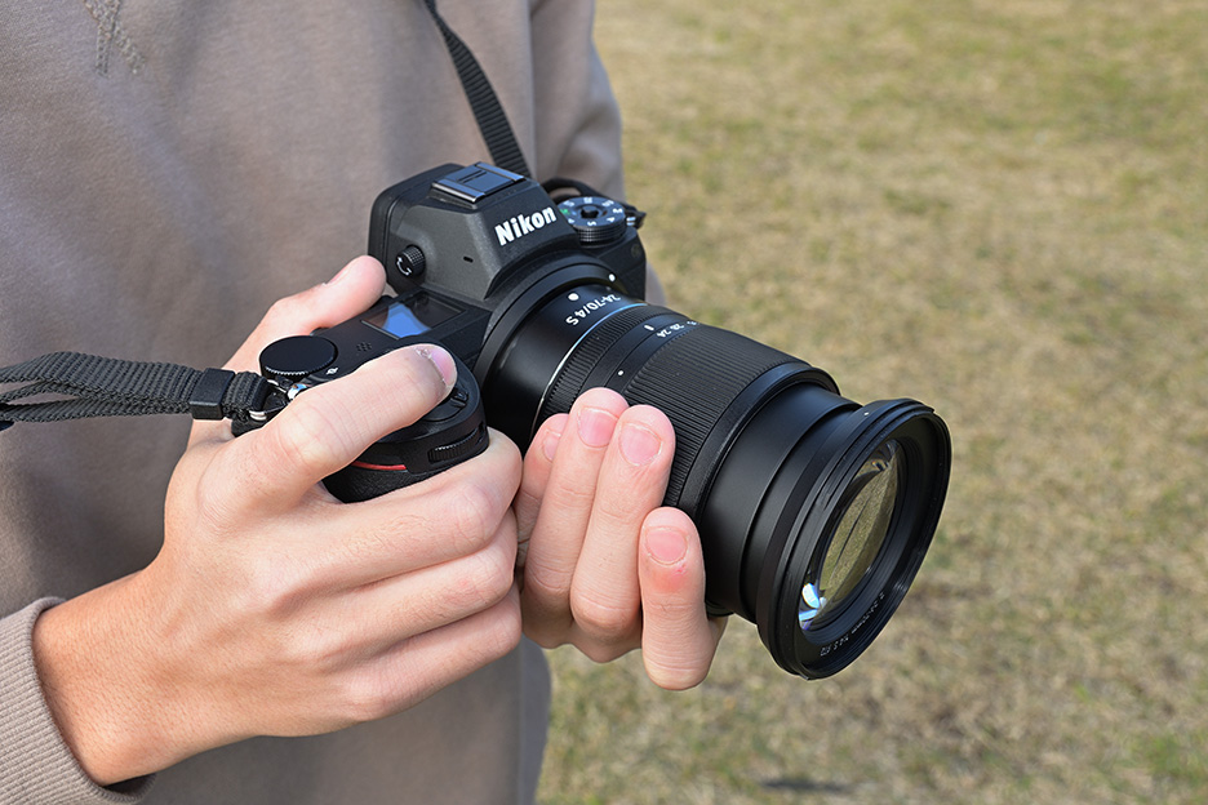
Q: I want the one farther from the camera, the lens glass at (x=855, y=533) or the camera grip at (x=418, y=447). Reply in plain English.
A: My answer is the lens glass.
Q: If you measured the lens glass at (x=855, y=533) with a tape, what would you get along its longest side? Use centimetres. Reply in plain English.
A: My estimate is 5.5 centimeters.
